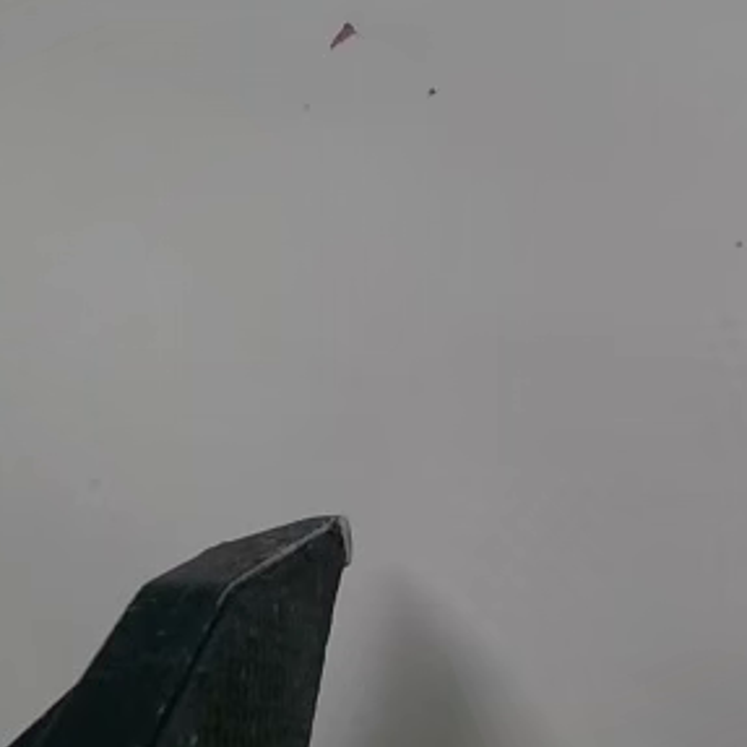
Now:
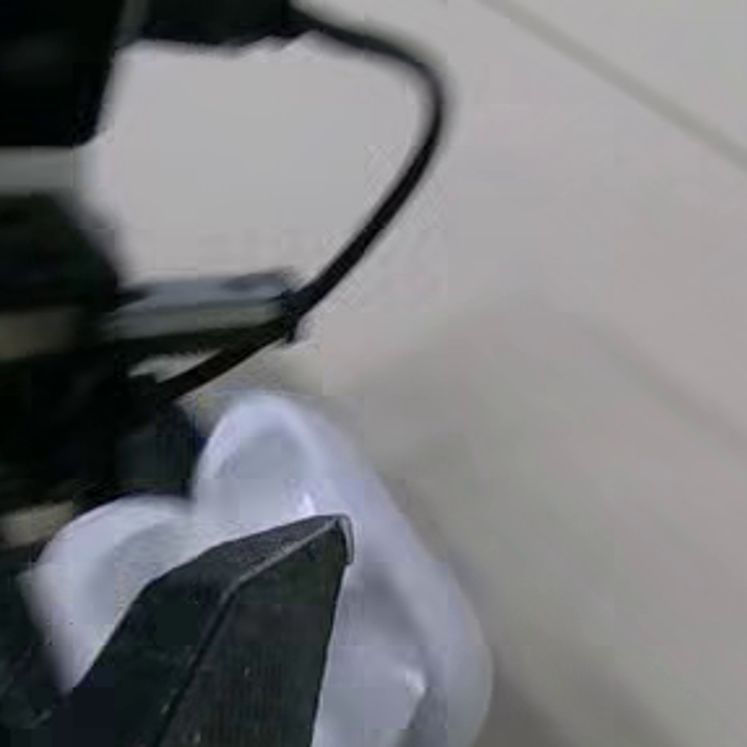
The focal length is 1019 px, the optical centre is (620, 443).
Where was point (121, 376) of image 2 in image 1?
out of view
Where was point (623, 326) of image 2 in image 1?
out of view
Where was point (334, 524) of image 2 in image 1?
on the gripper
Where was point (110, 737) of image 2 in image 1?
on the gripper
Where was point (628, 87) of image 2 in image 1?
out of view
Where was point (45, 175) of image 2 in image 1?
out of view
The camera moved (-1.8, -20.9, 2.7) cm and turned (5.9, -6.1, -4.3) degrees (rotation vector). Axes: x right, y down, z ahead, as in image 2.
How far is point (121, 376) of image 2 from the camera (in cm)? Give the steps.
Match in image 1: out of view, so can't triangulate
Estimated depth ≈ 17.8 cm
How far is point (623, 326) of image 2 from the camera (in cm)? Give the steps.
Match in image 1: out of view, so can't triangulate
Estimated depth ≈ 31.2 cm
